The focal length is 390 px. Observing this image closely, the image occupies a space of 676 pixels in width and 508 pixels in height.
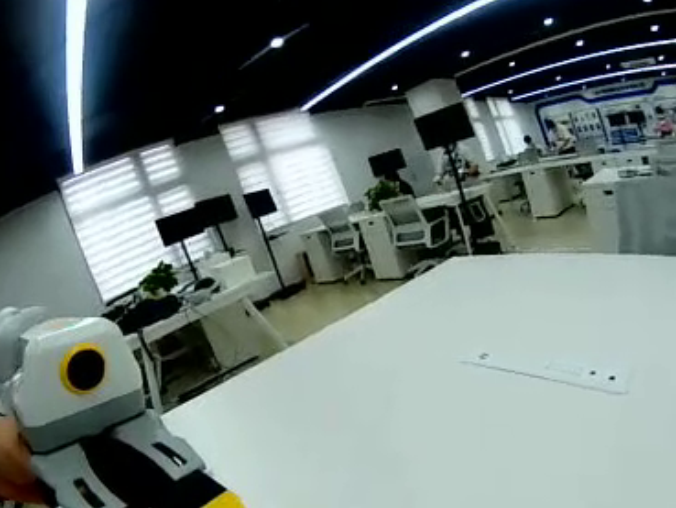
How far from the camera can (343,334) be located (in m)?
0.92

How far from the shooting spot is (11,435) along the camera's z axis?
0.15 meters

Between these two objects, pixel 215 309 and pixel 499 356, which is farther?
pixel 215 309

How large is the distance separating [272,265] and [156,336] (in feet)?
10.79

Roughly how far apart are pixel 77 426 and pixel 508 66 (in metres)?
7.61

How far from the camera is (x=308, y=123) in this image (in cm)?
596.1

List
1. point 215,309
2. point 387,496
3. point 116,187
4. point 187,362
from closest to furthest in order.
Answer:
point 387,496 < point 215,309 < point 187,362 < point 116,187

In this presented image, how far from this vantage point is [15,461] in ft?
0.47

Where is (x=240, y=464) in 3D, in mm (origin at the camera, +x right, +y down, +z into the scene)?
(-134, 303, 483)

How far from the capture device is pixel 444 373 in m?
0.59

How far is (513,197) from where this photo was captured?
6629mm

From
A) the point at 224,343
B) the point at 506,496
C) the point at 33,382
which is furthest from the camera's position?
the point at 224,343

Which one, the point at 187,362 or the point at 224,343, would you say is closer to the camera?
the point at 224,343

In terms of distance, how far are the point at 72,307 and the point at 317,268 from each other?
126.45 inches

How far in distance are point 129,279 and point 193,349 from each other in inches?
62.51

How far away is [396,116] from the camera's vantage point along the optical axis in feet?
22.83

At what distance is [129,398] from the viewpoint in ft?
0.60

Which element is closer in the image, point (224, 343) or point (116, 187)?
point (224, 343)

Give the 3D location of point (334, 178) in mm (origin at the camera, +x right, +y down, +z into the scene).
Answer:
(-29, -1196, 6071)

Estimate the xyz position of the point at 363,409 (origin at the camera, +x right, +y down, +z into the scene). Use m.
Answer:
(0.045, 0.234, 0.555)

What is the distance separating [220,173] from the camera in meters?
5.07

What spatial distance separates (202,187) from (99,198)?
1365 millimetres

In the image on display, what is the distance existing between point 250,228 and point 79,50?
3.61 m
